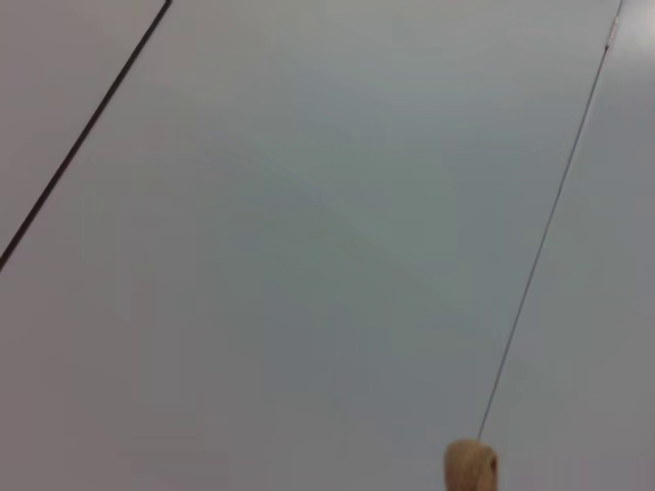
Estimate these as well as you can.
depth reading for the spot at pixel column 235, row 420 ... 374 mm
camera depth of the spot at pixel column 139, row 442 ... 341 mm
farthest of the spot at pixel column 636, row 246 and the spot at pixel column 384, row 56 ... The spot at pixel column 636, row 246
the spot at pixel column 235, row 420 distance from the spot at pixel column 292, row 106 ... 202 mm
